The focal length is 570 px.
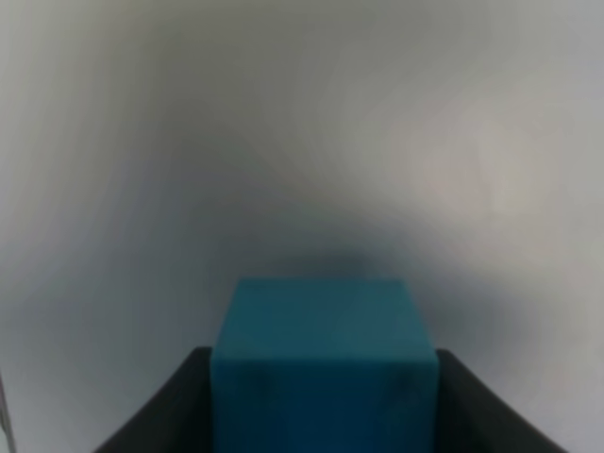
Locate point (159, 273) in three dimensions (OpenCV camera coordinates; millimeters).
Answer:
(-41, 14, 167)

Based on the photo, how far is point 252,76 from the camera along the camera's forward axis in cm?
15.3

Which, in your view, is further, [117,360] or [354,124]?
[117,360]

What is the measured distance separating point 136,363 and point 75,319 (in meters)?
0.02

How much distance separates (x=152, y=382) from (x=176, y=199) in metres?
0.06

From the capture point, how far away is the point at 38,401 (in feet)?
0.60

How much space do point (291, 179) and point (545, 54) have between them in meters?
0.07

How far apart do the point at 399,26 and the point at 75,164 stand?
0.10 meters

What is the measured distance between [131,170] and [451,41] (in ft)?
0.30

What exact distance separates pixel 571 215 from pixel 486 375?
0.05 m

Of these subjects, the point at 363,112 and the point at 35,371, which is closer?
the point at 363,112

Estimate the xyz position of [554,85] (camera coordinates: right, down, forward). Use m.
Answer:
(0.065, -0.036, 0.150)

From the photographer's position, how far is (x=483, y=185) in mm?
157

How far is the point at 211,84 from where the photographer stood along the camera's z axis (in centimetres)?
15.4

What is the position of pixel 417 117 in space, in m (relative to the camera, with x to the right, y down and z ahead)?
(0.031, -0.028, 0.154)

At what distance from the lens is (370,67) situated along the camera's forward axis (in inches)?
5.96

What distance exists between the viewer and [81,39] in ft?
0.49

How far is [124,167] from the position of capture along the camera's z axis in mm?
160

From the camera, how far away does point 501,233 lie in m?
0.16

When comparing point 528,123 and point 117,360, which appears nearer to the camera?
point 528,123

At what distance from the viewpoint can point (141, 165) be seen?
160 millimetres
